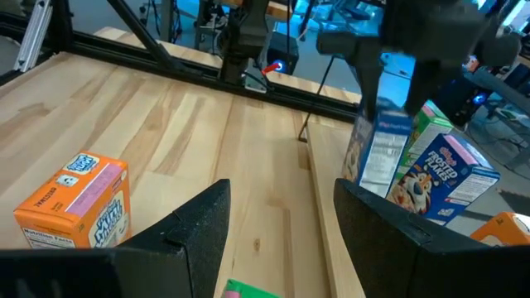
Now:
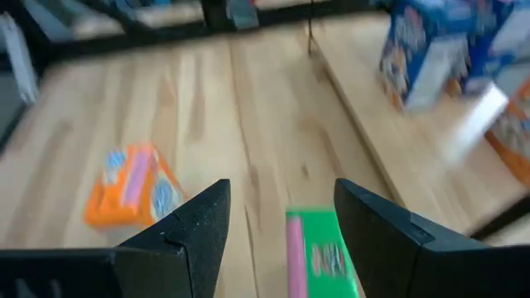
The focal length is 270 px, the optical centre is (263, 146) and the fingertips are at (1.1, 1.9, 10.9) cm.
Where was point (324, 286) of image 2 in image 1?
out of view
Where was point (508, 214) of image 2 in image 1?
out of view
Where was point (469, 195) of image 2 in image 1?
out of view
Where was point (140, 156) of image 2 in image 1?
[108, 168]
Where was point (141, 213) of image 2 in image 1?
[80, 228]
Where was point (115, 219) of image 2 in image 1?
[50, 225]
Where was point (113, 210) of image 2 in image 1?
[53, 213]
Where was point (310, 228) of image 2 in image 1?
out of view
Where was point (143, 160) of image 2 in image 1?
[110, 173]
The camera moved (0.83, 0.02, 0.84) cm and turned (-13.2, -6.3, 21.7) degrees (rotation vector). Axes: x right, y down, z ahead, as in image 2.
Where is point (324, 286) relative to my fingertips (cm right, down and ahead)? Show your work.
Match in image 1: out of view, so can't triangulate
Depth ≈ 15.6 cm
Right of the camera = (x - centre x) · depth / focal length = (324 - 263) · 15.6 / 270 = 3.5 cm
Down from the camera = (y - centre y) · depth / focal length = (286 - 146) · 15.6 / 270 = 8.1 cm
Offset = (right, down, depth) - fingertips = (3.5, 8.1, 15.6) - (1.1, 1.9, 10.9) = (2.4, 6.2, 4.7) cm
Would closing now pinch that exact spot? no
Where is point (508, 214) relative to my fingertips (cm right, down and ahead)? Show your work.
Match in image 1: out of view, so can't triangulate
Depth ≈ 14.6 cm
Right of the camera ≈ 13.5 cm
Down from the camera ≈ 3.8 cm
Offset = (right, down, depth) - fingertips = (13.5, 3.8, 14.6) - (1.1, 1.9, 10.9) = (12.4, 1.9, 3.7) cm
Would closing now pinch that exact spot? no
